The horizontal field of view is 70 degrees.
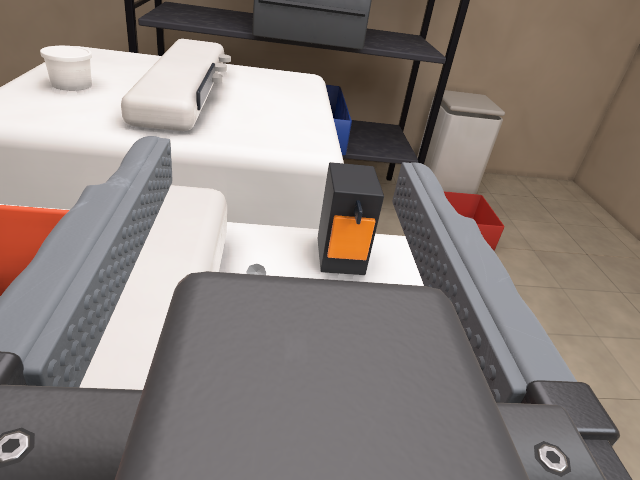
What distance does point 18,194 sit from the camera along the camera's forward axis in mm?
846

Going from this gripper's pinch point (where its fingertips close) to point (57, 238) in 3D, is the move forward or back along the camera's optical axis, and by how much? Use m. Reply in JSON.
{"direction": "back", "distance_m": 0.064}

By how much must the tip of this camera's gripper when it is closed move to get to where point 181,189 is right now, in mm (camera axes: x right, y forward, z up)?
(-159, 400, 38)

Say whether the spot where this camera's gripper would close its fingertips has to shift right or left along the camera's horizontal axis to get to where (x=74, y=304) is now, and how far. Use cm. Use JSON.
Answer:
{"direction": "left", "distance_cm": 3.5}

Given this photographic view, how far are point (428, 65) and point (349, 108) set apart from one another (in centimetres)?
55.2

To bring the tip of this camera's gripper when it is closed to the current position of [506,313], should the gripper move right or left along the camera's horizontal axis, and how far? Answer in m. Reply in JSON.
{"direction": "right", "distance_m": 0.053}

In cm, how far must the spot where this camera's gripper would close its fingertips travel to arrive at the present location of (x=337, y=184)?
38.0

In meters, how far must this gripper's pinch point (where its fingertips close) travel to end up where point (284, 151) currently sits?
0.705

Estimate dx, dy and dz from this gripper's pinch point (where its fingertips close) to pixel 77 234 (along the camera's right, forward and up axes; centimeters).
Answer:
(-4.3, -6.3, -2.3)

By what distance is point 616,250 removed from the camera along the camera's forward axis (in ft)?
8.604

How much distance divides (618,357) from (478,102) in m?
1.608

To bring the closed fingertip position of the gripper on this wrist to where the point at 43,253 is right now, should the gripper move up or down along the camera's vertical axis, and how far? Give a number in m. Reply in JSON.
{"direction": "down", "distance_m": 0.028}

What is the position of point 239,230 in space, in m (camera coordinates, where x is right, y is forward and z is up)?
(-0.114, 0.652, 0.013)

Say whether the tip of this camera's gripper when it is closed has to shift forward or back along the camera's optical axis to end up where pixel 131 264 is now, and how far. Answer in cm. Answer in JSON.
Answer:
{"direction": "back", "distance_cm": 4.5}

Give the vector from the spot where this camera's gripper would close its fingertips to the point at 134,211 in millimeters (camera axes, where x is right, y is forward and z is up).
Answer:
(-36, -47, -17)

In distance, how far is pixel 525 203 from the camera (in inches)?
117.17

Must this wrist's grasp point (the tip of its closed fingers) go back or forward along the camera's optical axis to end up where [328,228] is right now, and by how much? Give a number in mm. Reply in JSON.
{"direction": "forward", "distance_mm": 390}

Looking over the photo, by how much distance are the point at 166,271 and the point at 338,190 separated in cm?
21.0

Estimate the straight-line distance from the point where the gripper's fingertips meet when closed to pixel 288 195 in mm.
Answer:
717

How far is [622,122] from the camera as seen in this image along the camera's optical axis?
2.957m
